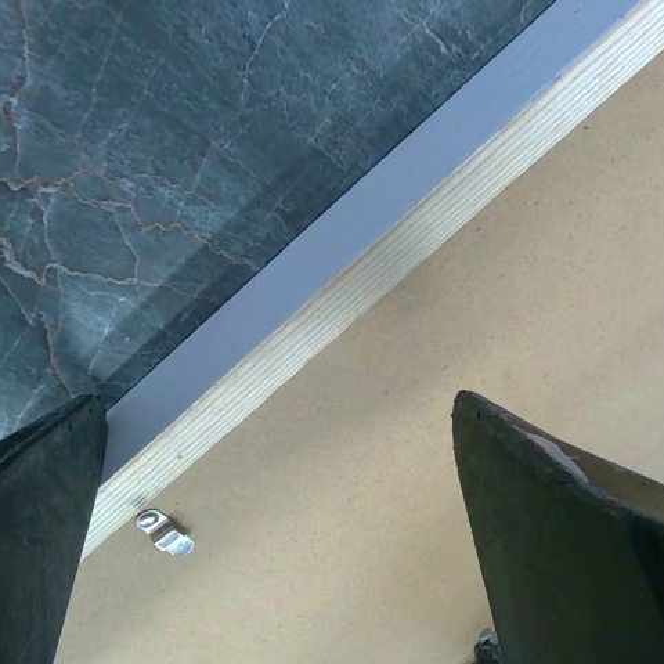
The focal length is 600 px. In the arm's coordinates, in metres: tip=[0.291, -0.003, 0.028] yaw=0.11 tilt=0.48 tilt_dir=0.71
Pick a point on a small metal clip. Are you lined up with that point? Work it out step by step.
Small metal clip: at (170, 540)
Spot straight below the gripper: (273, 404)
Offset right in the image ≈ -0.031 m
Offset up in the image ≈ -0.050 m
Image right, in the arm's axes = (cos(yaw), sin(yaw)) = (cos(0.11), sin(0.11)) = (0.994, 0.110)
Image up, in the arm's axes = (-sin(yaw), cos(yaw)) = (-0.110, 0.994)
Move = offset right × image right + offset up × image up = -0.031 × (0.994, 0.110) + (-0.050) × (-0.110, 0.994) = (-0.025, -0.053) m
Target = tip + move = (0.291, -0.003) + (-0.025, -0.053) = (0.266, -0.056) m
Distance to move = √((-0.025)² + (-0.053)²) = 0.059 m
Lined up (within 0.02 m)? 0.059 ≥ 0.02, so no
